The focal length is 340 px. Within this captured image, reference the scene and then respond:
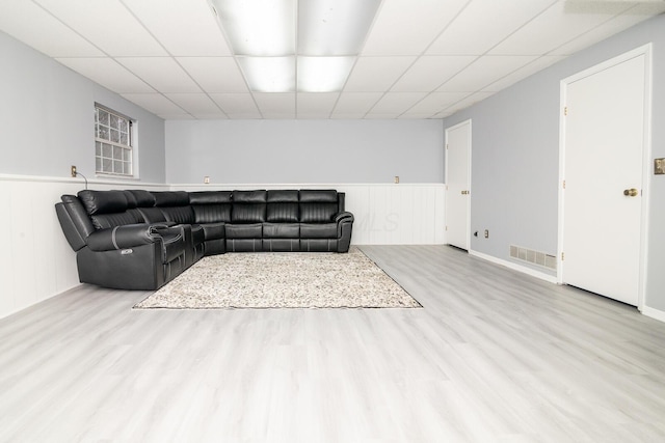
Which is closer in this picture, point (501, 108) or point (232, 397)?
point (232, 397)

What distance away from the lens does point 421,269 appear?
14.1ft

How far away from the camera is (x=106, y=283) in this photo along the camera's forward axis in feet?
10.8

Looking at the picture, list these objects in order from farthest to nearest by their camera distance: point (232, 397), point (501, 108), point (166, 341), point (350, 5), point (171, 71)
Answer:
point (501, 108) → point (171, 71) → point (350, 5) → point (166, 341) → point (232, 397)

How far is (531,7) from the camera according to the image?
2.55m

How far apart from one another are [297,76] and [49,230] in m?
3.00

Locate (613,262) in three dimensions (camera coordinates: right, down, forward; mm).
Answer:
(2457, 363, 3004)

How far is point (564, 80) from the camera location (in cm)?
351

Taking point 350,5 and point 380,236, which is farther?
point 380,236

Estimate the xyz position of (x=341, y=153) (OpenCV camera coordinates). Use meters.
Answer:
(0.17, -1.29, 6.46)

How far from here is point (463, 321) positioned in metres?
2.49

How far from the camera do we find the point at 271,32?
297 centimetres

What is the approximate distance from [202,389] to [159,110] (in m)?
5.21

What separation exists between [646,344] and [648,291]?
81cm

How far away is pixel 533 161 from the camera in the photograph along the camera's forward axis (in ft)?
13.1

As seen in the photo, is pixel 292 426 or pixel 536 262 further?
pixel 536 262

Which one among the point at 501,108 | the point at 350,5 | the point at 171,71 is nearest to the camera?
the point at 350,5

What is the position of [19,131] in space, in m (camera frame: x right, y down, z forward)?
(-2.69, -0.78, 2.95)

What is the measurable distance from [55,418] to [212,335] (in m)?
0.90

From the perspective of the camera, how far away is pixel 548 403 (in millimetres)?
1503

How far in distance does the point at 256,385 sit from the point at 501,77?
166 inches

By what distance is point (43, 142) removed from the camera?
322 cm

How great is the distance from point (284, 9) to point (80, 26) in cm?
167
